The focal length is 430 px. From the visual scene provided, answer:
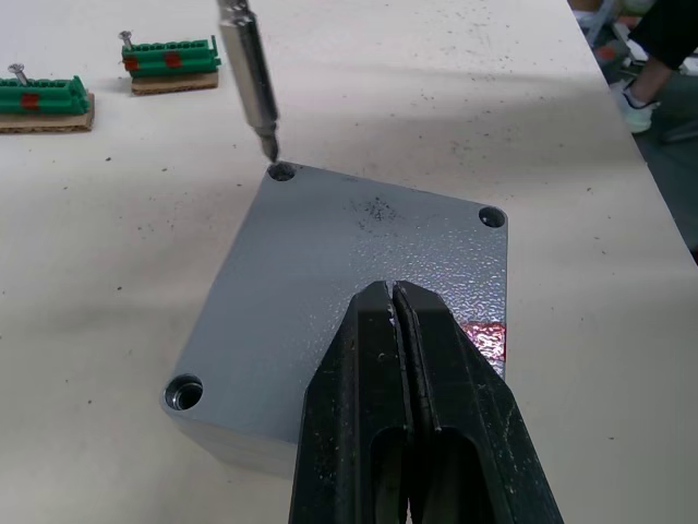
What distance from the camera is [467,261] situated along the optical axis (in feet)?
0.369

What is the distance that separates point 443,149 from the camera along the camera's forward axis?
216 millimetres

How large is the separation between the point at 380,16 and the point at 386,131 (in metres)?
0.113

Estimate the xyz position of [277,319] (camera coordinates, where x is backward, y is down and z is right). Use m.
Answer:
(-0.100, 0.014, -0.017)

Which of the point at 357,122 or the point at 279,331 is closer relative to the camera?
the point at 279,331

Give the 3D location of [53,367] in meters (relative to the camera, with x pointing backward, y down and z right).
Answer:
(-0.137, 0.035, -0.096)

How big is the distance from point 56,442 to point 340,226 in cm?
10.5

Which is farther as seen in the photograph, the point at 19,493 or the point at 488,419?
the point at 19,493

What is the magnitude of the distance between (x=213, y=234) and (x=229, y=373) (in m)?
0.093

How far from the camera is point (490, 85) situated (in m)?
0.252

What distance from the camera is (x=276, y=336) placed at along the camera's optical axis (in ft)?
0.319

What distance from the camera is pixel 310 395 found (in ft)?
0.226

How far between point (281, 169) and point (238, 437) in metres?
0.072

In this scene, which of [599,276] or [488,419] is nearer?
[488,419]

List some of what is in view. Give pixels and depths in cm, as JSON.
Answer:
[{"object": "lid", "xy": [327, 273], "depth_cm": 10.8}]

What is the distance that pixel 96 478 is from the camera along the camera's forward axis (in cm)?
12.1

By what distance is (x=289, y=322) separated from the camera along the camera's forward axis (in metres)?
0.099

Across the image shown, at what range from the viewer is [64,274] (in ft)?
0.512
